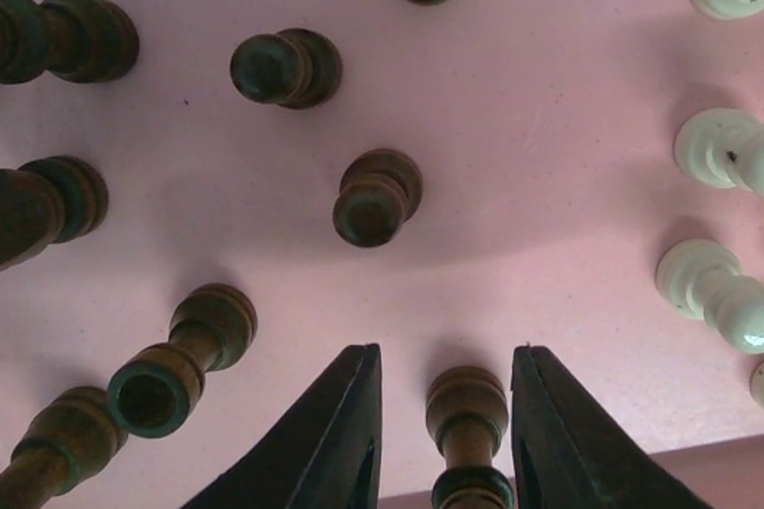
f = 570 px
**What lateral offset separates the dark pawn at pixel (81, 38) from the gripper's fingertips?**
left: 6.3 cm

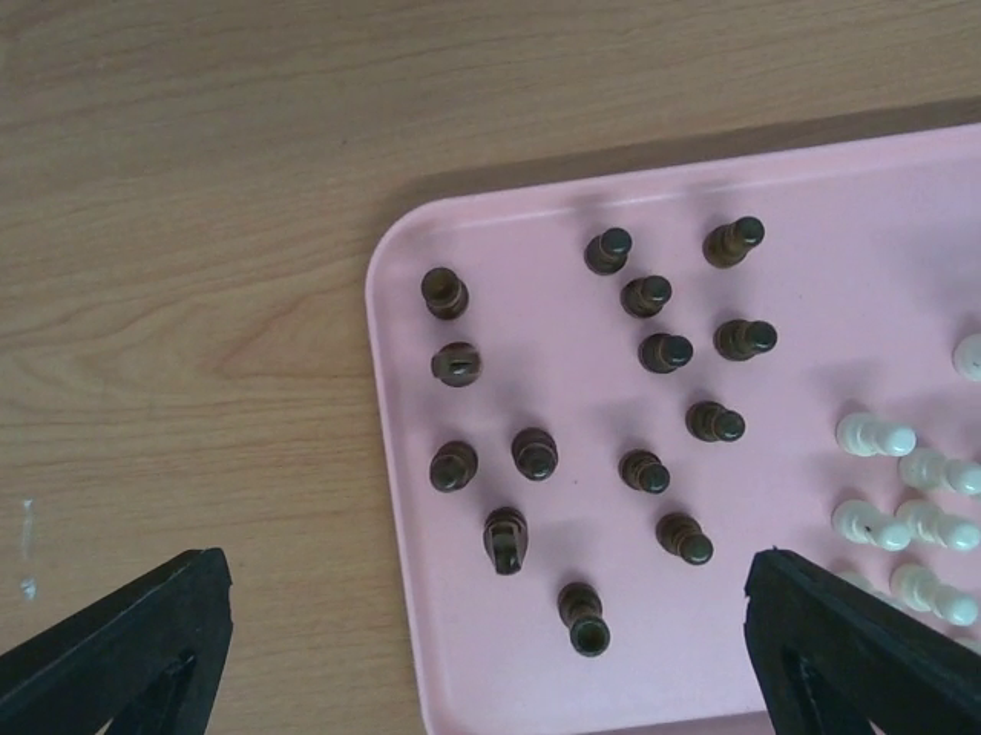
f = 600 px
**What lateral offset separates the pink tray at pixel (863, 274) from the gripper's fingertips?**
right: 14.4 cm

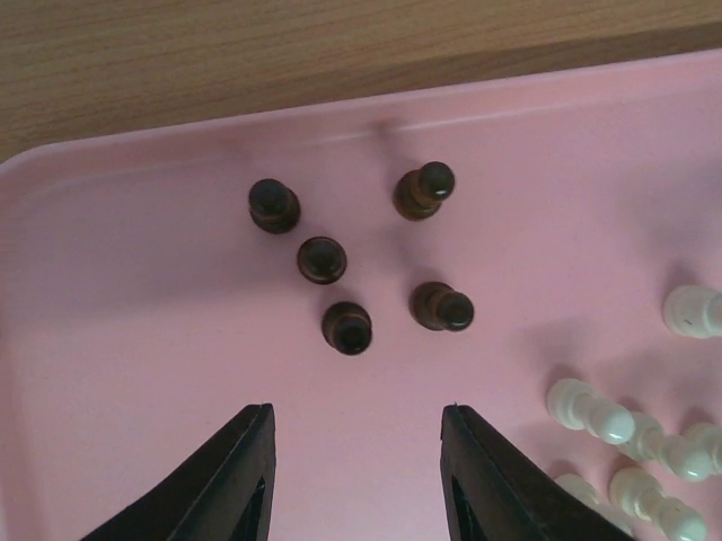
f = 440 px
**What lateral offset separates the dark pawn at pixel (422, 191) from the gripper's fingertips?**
right: 1.7 cm

